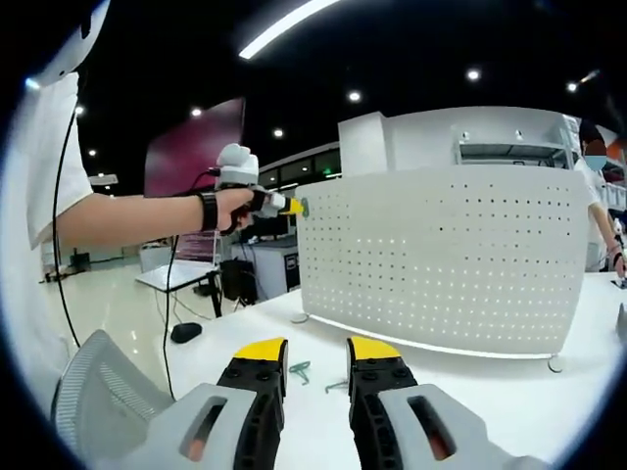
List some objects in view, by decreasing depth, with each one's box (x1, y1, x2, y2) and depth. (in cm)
- white folding table: [135, 259, 222, 318]; 68.7 cm
- large display screen: [144, 99, 244, 262]; 67.1 cm
- green plastic hook: [288, 361, 311, 385]; 33.7 cm

